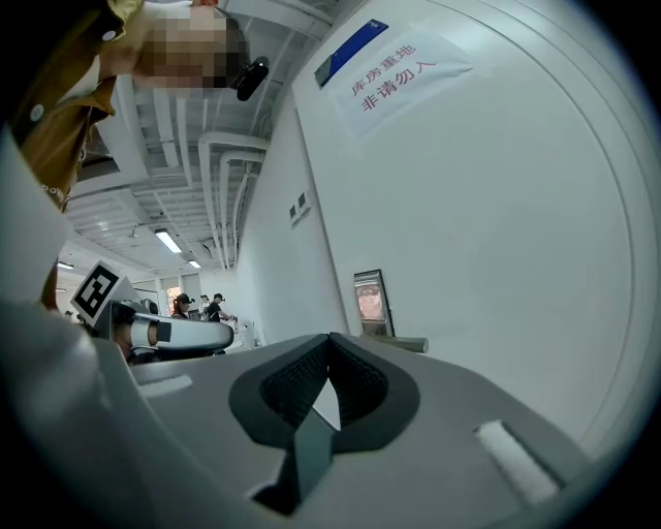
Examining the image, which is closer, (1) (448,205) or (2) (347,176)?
(1) (448,205)

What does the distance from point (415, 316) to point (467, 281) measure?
0.363 ft

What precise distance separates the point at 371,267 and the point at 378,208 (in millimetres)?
122

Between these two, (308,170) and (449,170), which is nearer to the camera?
(449,170)

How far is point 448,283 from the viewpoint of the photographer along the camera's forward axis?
214mm

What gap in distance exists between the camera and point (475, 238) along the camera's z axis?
0.583ft

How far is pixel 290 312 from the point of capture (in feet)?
3.27

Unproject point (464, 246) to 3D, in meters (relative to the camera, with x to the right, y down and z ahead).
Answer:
(0.198, -0.023, 0.192)

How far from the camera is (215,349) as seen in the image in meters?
0.12

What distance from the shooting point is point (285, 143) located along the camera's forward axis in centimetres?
77.0

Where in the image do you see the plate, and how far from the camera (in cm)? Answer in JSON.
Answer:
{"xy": [370, 301], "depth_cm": 32.8}

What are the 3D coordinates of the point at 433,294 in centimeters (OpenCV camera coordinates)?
(17.2, 5.6, 23.4)

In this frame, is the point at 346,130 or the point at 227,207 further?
the point at 227,207

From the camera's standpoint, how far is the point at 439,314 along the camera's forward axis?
227mm

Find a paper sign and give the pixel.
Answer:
(398, 69)

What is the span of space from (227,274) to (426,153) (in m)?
5.13

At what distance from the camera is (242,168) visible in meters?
1.27

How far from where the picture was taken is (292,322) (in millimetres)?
996

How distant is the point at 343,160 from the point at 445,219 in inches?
10.63
